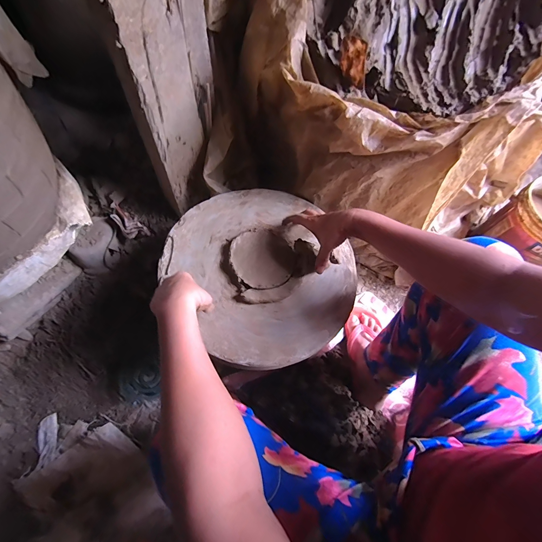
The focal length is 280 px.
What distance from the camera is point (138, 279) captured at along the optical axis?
0.676 meters

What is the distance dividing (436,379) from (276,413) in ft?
1.072

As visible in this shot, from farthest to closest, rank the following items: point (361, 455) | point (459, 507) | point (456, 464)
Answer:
1. point (361, 455)
2. point (456, 464)
3. point (459, 507)

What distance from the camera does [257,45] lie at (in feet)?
1.542

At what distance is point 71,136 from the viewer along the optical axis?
32.61 inches

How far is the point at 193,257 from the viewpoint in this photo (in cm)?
50.5

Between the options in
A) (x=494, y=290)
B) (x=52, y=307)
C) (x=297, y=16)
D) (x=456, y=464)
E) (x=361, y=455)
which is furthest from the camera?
(x=52, y=307)

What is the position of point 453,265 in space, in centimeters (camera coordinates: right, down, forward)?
(21.4, -0.6, 32.7)

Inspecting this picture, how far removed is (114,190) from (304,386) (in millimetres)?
678

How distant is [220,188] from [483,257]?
50.3 cm

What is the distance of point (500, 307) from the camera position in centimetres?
29.7

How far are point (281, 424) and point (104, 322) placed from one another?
47.1cm

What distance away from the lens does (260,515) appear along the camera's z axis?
0.674 ft

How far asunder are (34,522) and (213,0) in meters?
1.037

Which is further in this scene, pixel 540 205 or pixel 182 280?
pixel 540 205

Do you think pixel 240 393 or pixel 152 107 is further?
pixel 240 393

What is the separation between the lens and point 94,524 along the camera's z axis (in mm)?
557

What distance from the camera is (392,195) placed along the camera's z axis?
54.9cm

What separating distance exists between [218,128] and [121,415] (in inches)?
26.70

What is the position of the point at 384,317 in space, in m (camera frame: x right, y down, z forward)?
(0.289, 0.118, 0.712)

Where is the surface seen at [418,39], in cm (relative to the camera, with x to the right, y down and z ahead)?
(23.6, -36.9, 44.4)

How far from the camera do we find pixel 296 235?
21.54 inches

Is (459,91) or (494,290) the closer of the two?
(494,290)
